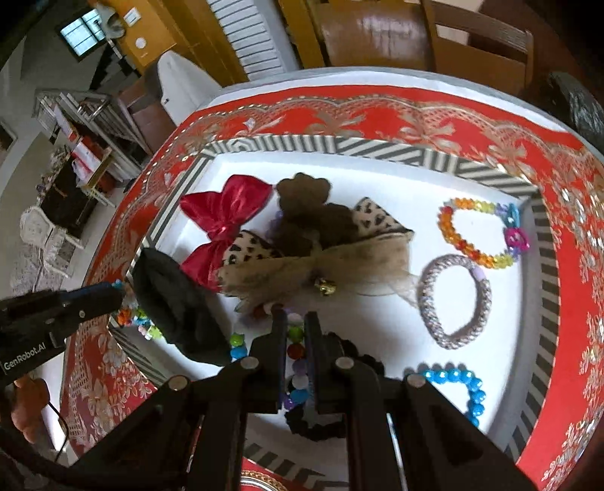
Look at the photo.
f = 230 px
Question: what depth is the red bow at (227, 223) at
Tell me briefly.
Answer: About 182mm from the camera.

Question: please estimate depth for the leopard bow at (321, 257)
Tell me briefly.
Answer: 133mm.

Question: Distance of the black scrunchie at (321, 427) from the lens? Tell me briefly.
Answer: That's 110mm.

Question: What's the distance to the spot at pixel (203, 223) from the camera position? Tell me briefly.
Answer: Looks like 183mm.

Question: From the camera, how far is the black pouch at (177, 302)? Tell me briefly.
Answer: Somewhere near 142mm.

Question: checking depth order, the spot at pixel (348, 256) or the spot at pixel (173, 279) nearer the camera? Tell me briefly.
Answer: The spot at pixel (348, 256), by the look of it.

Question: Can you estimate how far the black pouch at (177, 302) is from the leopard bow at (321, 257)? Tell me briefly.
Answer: About 100mm.

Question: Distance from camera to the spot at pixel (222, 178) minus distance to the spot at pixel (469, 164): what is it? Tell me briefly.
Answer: Estimated 119mm.

